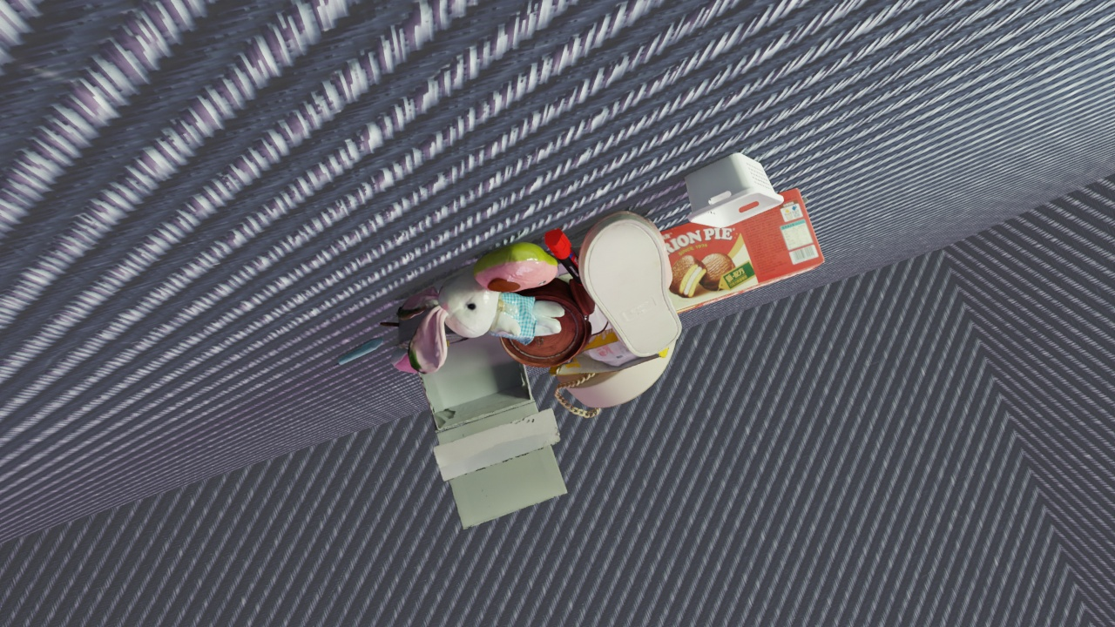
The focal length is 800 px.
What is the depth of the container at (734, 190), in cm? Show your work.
Edge pixels: (688, 219), (771, 184)
True size ≈ 9.9 cm
Apparent size = √((771 - 688)² + (219 - 184)²) = 90 px
Depth = focal length · true size / apparent size = 800 · 9.9 / 90 = 88.0 cm
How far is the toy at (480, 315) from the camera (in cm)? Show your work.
Edge pixels: (395, 362), (564, 308)
True size ≈ 21.7 cm
Apparent size = √((564 - 395)² + (362 - 308)²) = 177 px
Depth = focal length · true size / apparent size = 800 · 21.7 / 177 = 98.1 cm
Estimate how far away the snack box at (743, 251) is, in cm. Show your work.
Edge pixels: (670, 284), (816, 236)
True size ≈ 21.7 cm
Apparent size = √((816 - 670)² + (284 - 236)²) = 154 px
Depth = focal length · true size / apparent size = 800 · 21.7 / 154 = 112.7 cm
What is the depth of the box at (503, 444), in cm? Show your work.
Edge pixels: (461, 341), (518, 511)
True size ≈ 27.3 cm
Apparent size = √((518 - 461)² + (511 - 341)²) = 179 px
Depth = focal length · true size / apparent size = 800 · 27.3 / 179 = 122.0 cm
